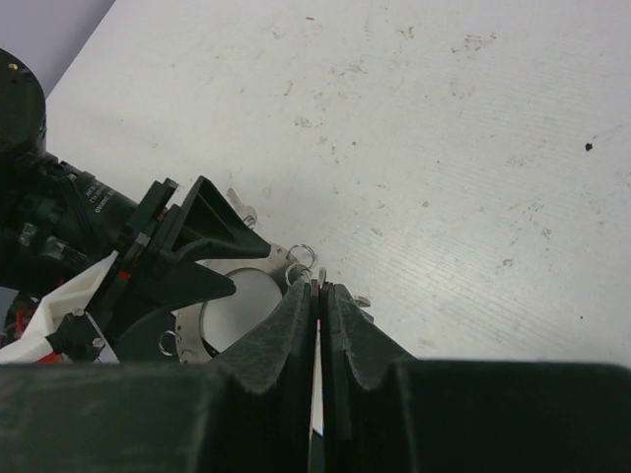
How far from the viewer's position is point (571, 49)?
0.337 metres

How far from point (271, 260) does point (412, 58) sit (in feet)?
0.757

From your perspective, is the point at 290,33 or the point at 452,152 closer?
the point at 452,152

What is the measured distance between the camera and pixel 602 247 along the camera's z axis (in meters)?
0.280

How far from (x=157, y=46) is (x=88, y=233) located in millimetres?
429

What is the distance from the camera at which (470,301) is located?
0.304 meters

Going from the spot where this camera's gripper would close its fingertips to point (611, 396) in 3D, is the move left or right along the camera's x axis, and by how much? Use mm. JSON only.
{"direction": "right", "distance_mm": 22}

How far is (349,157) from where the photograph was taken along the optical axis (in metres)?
0.390

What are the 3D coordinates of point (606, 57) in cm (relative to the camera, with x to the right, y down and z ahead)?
(22.7, -13.9, 32.3)

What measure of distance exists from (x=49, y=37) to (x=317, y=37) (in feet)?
1.499

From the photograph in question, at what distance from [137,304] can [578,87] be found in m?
0.358

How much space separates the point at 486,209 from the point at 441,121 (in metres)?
0.092

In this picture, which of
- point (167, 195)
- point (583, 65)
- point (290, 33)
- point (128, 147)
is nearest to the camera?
point (167, 195)

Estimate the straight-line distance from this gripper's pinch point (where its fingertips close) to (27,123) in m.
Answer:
0.156

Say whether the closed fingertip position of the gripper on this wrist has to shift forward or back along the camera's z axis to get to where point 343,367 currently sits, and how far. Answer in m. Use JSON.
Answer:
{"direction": "back", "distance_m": 0.070}

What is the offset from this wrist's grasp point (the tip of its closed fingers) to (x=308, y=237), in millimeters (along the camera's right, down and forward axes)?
(-7, -17, 229)

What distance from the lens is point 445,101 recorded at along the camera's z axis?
1.211ft

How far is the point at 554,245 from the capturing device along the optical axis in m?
0.293

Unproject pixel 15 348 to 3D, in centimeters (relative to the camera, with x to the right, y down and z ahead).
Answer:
(-14.5, 5.4, 20.8)

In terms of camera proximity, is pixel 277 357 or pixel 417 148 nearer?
pixel 277 357

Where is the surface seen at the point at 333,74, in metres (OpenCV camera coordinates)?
(0.019, -0.165, 0.435)

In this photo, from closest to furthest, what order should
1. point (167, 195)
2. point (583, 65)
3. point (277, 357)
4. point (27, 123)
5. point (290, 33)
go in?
1. point (277, 357)
2. point (27, 123)
3. point (167, 195)
4. point (583, 65)
5. point (290, 33)

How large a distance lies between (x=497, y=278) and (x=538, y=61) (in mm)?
188

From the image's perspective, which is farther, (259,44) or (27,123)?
(259,44)

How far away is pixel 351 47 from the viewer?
17.22 inches

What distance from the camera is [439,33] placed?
0.398m

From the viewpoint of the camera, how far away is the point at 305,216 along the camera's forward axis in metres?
0.388
